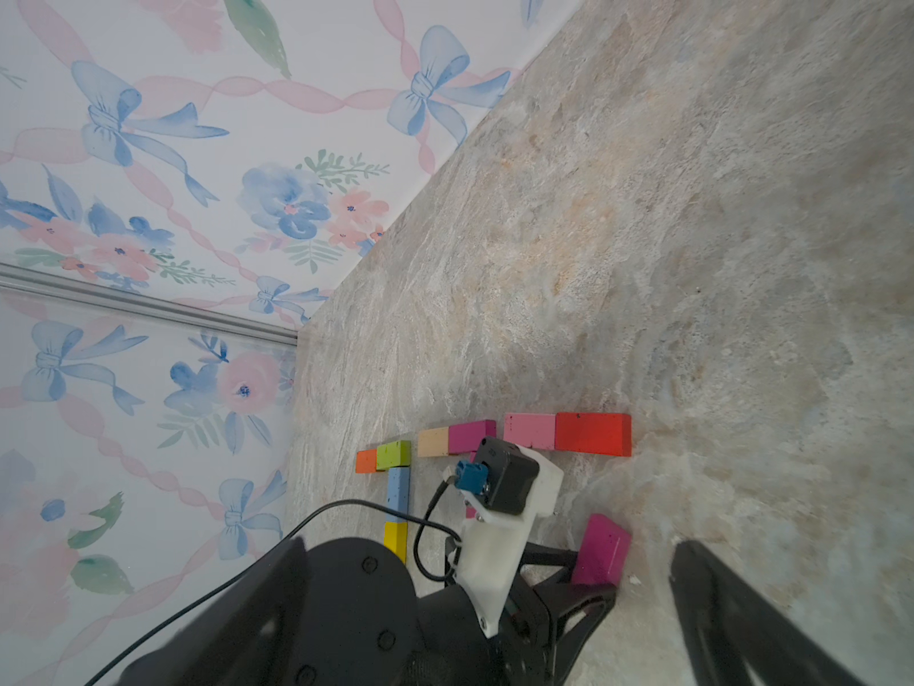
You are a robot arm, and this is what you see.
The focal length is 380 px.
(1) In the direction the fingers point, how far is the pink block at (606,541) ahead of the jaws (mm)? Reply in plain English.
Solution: For the fingertips to be even with the pink block at (606,541), the arm must advance 128 millimetres.
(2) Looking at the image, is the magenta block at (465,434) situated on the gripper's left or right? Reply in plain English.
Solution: The lateral correction needed for the magenta block at (465,434) is to the left.
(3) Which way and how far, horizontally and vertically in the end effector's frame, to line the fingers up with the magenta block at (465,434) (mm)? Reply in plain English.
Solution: The in-plane displacement from the gripper axis to the magenta block at (465,434) amounts to 37 millimetres left and 179 millimetres down.
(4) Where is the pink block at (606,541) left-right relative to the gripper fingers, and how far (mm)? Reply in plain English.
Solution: To be in line with the pink block at (606,541), the fingertips should slide 78 millimetres right.
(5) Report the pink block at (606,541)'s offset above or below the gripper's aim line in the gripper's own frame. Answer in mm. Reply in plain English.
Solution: For the arm to point straight at the pink block at (606,541), its up/down shift in the gripper's frame is 157 millimetres down.
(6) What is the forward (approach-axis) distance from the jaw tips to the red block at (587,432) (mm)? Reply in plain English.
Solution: Ignoring sideways offset, the red block at (587,432) is ahead of the fingertips along the tool axis by 185 millimetres.
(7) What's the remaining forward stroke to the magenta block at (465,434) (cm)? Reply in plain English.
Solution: Moving straight along its axis, the tool tip reaches the level of the magenta block at (465,434) after 26.7 centimetres.
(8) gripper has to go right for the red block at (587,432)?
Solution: yes
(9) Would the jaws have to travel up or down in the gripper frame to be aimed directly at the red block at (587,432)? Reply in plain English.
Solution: In the gripper's frame, the vertical direction toward the red block at (587,432) is down.
